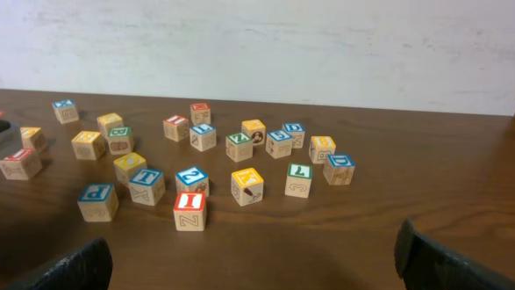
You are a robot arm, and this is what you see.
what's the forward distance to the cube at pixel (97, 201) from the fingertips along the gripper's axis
6.9 in.
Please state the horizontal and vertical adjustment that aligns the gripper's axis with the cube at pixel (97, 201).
Left by 6.2 in, then down by 3.7 in.
